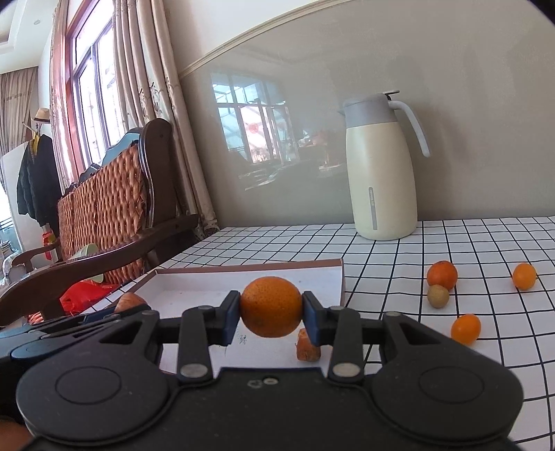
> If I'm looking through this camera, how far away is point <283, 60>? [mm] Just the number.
551
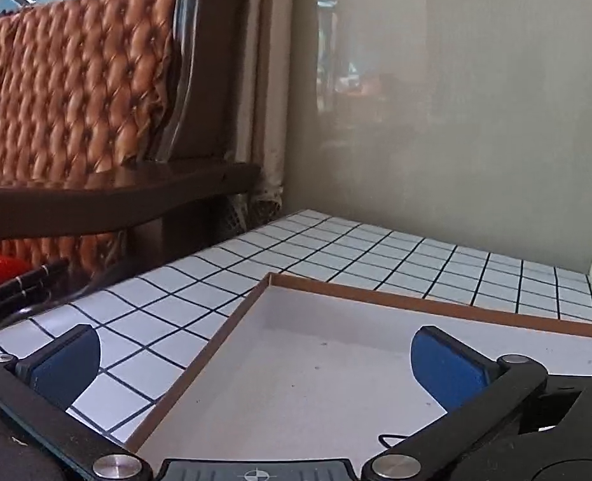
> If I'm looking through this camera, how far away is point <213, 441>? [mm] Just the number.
240
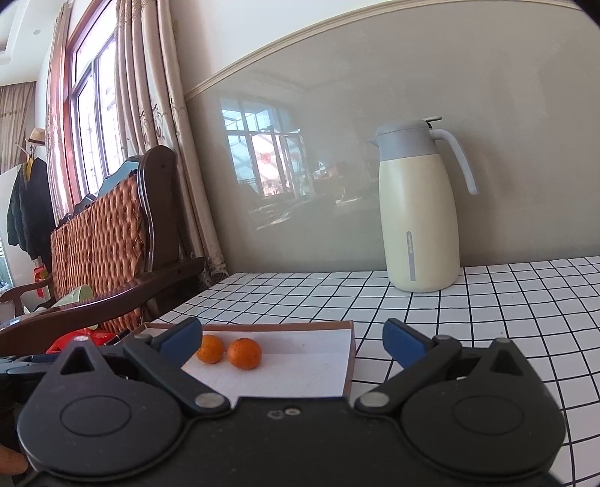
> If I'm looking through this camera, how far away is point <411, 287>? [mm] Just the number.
421
